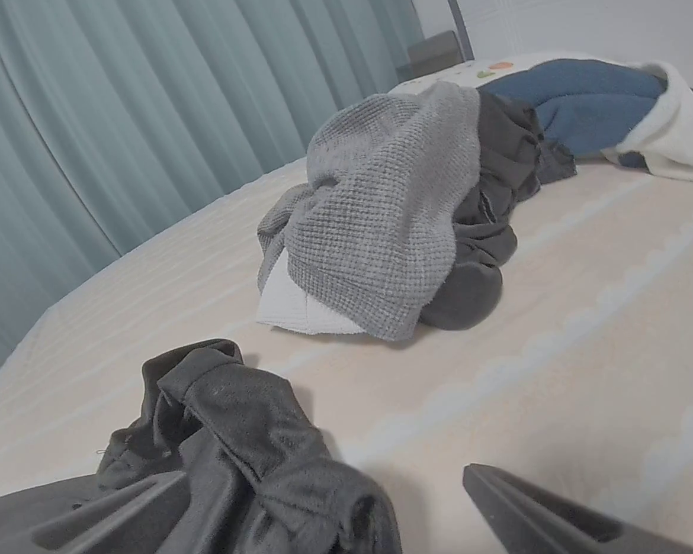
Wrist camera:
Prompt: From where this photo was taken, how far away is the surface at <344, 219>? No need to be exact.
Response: 15 cm.

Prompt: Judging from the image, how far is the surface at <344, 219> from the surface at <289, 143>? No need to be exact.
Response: 128 cm.

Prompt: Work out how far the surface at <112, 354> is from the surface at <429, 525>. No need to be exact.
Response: 37 cm.

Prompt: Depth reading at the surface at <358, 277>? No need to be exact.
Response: 15 cm.

